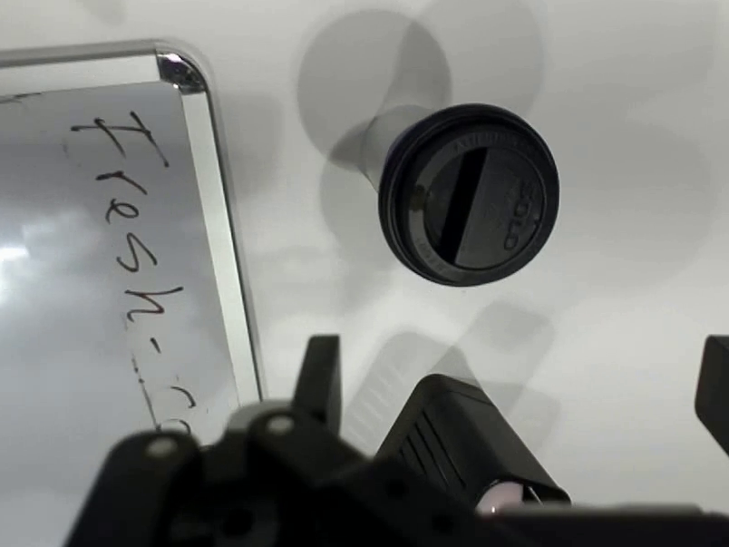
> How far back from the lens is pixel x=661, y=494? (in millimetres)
535 mm
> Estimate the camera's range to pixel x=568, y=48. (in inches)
14.2 in
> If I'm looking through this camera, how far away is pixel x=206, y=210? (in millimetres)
342 mm
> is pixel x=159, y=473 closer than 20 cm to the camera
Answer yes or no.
yes
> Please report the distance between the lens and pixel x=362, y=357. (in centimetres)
40.7 cm
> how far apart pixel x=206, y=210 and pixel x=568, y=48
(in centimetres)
21.3 cm
